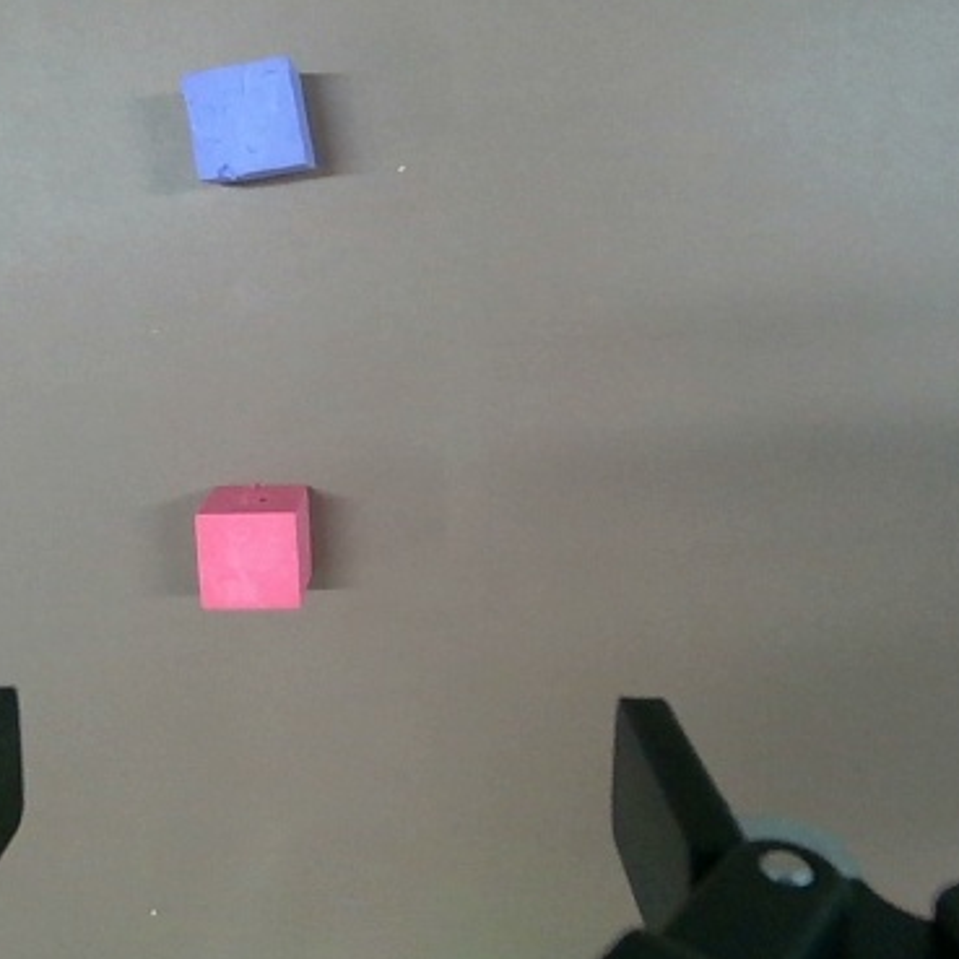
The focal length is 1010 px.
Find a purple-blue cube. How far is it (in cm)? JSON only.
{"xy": [250, 133], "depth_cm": 55.7}
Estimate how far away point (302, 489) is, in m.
0.637
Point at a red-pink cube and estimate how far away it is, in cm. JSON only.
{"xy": [250, 528], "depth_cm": 59.2}
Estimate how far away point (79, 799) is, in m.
0.685
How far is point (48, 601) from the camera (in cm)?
66.4
